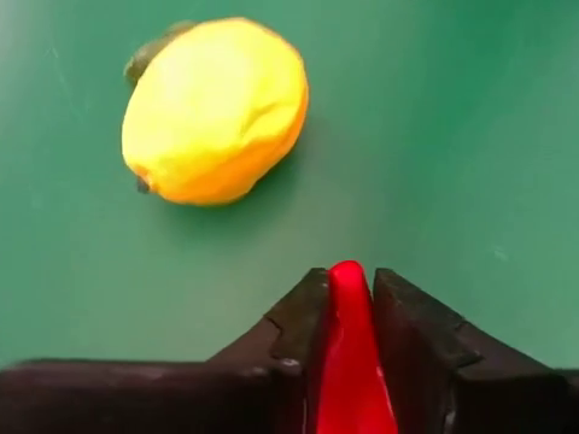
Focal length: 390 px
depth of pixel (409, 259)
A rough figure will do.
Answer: 5 inches
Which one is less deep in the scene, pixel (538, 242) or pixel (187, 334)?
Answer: pixel (187, 334)
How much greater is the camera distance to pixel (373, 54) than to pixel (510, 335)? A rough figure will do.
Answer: 2 inches
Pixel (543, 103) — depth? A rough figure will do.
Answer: 7 inches
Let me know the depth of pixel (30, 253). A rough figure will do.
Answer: 5 inches
